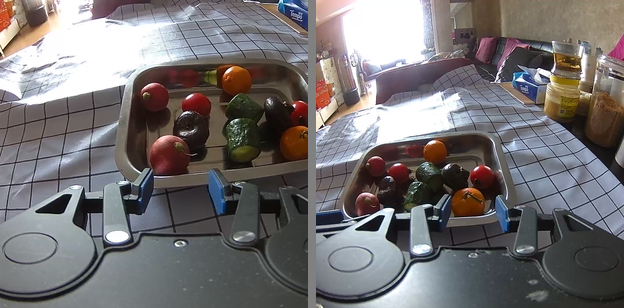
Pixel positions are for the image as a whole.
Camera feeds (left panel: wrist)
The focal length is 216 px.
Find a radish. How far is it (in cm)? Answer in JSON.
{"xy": [169, 156], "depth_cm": 18.9}
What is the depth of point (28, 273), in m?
0.035
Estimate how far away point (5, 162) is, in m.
0.222
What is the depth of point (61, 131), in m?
0.258
